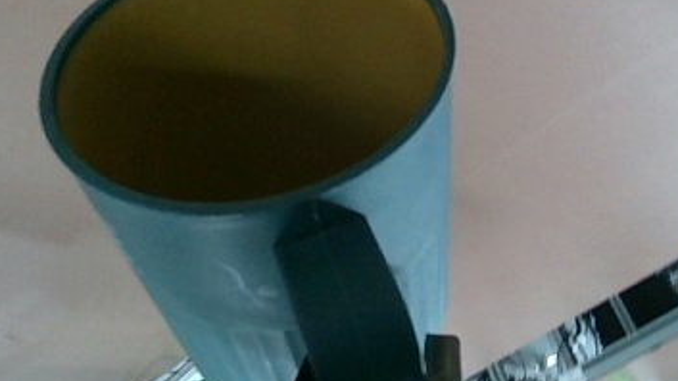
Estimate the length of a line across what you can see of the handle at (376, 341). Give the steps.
Actual size: about 1.8 cm
Edges: (311, 363), (413, 329)
Size in the image = sqrt((413 - 311)^2 + (363 - 329)^2) = 108 px
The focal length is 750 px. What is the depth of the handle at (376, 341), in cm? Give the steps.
Depth = focal length * actual size / size in the image = 750 * 1.8 / 108 = 12.5 cm
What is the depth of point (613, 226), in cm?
126.4
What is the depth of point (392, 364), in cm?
12.3
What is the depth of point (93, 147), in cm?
15.3
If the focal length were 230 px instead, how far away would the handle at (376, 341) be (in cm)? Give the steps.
Depth = focal length * actual size / size in the image = 230 * 1.8 / 108 = 3.8 cm
